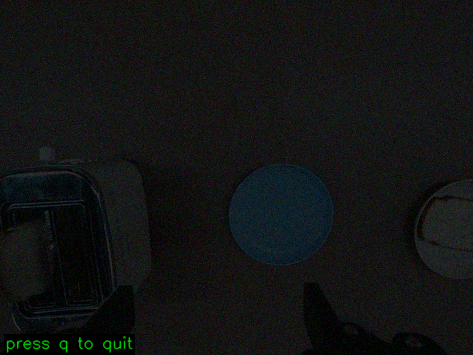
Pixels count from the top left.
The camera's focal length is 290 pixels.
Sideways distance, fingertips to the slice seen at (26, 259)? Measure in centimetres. Around 26.9 centimeters to the left.
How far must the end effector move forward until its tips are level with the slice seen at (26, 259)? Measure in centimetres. Roughly 20.3 centimeters.
